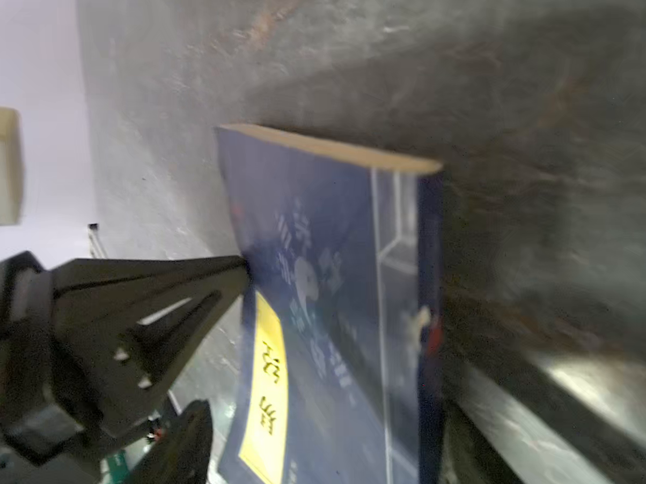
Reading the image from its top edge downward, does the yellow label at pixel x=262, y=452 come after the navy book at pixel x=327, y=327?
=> yes
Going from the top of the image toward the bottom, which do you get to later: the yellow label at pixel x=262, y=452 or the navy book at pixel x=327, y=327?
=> the yellow label
